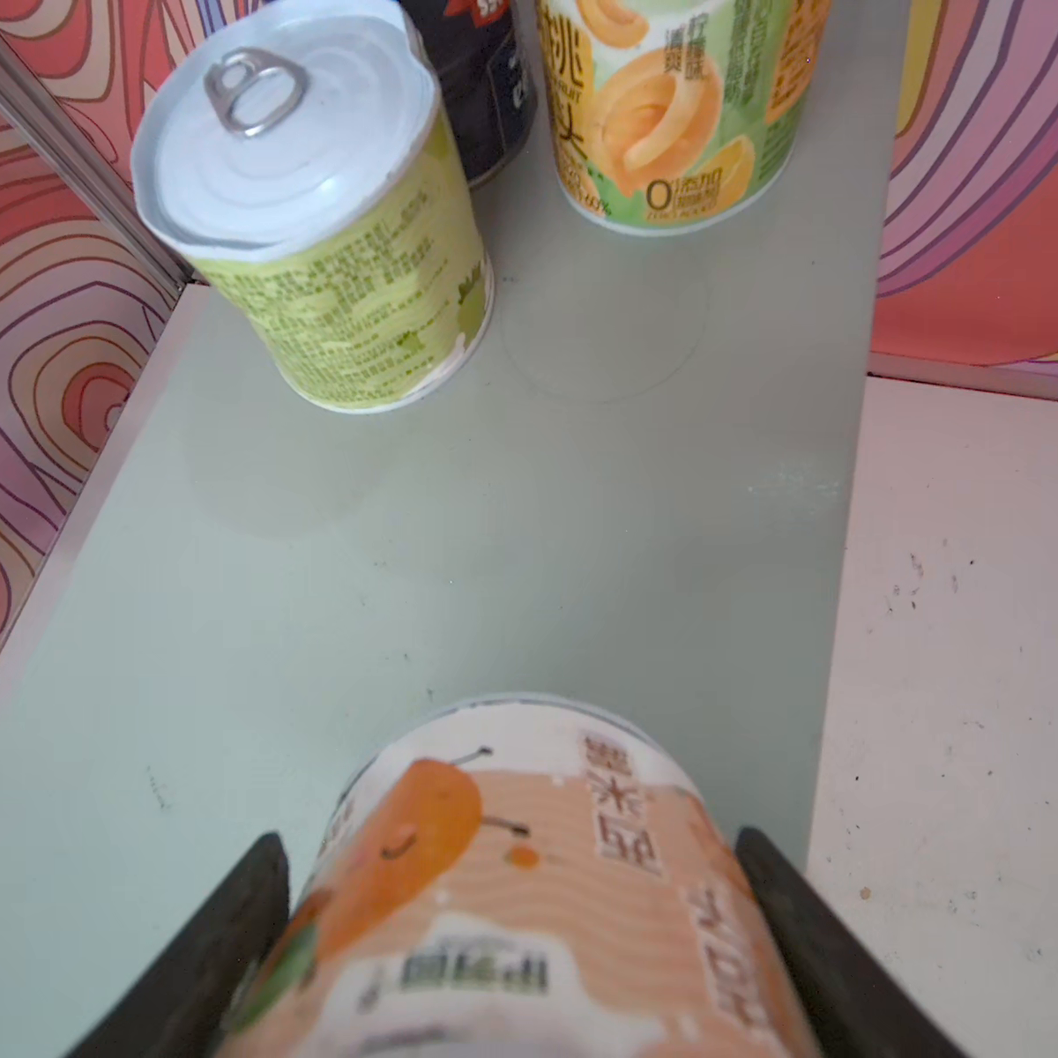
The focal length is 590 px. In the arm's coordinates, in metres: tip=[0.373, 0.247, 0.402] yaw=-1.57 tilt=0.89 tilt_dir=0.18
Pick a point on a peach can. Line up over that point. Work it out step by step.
Peach can: at (677, 82)
Where the gripper would land: (492, 865)
Error right in the image ~ 0.046 m
Error up in the image ~ 0.154 m
Image right, in the arm's axes = (cos(yaw), sin(yaw)) = (cos(-1.57), sin(-1.57)) = (0.001, -1.000)
Image up, in the arm's axes = (-sin(yaw), cos(yaw)) = (1.000, 0.001)
Move = error right * image right + error up * image up = 0.046 * (0.001, -1.000) + 0.154 * (1.000, 0.001) = (0.154, -0.046) m
New position = tip + move = (0.373, 0.247) + (0.154, -0.046) = (0.527, 0.201) m
Distance to move = sqrt(0.154**2 + (-0.046)**2) = 0.161 m
Lined up before the move (within 0.02 m)? 0.161 >= 0.02, so no
